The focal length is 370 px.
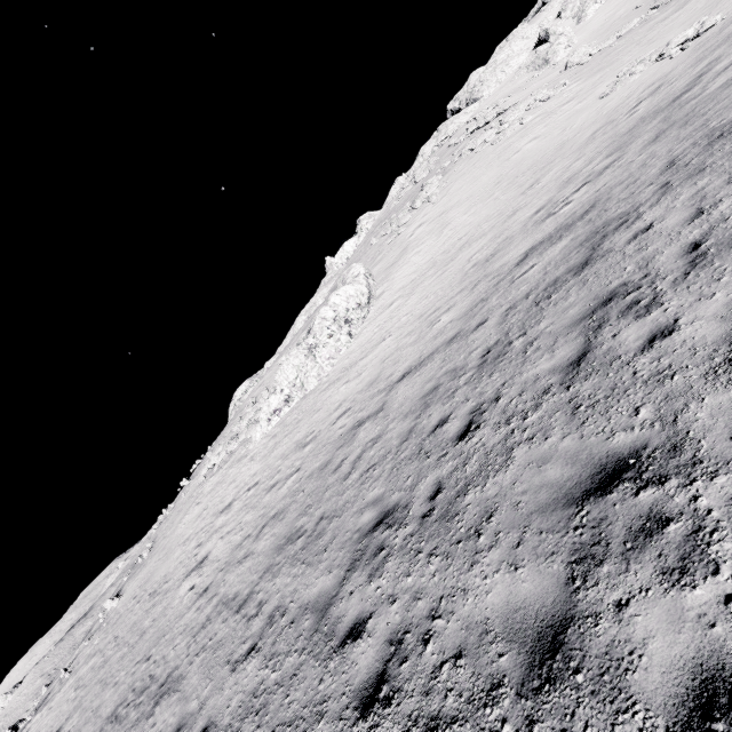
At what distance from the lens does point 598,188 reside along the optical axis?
12516 mm

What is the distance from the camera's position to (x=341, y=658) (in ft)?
16.2

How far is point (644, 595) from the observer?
111 inches

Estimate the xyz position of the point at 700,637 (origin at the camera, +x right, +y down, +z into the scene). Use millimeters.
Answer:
(2214, 1797, 2422)

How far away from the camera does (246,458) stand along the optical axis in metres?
21.0

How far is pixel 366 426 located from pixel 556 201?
11791mm

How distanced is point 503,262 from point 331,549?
11.4 metres

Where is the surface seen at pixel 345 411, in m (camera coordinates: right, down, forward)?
(-0.79, 1.79, 14.50)

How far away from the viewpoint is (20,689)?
66.8 meters

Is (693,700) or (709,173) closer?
(693,700)

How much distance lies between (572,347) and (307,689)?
260 inches

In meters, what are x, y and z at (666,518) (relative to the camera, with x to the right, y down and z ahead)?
(2.57, 1.31, 3.13)

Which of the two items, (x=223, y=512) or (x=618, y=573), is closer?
(x=618, y=573)

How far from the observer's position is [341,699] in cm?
441

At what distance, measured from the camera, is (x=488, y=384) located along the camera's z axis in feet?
24.9

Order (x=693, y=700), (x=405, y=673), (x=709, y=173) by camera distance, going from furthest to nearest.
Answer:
(x=709, y=173) → (x=405, y=673) → (x=693, y=700)

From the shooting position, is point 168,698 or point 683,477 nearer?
point 683,477

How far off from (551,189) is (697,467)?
54.6 feet

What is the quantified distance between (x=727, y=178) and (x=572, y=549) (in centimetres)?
791

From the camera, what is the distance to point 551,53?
2034 inches

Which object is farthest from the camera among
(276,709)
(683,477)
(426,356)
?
(426,356)

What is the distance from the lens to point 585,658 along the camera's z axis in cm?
283

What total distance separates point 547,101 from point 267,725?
128 ft
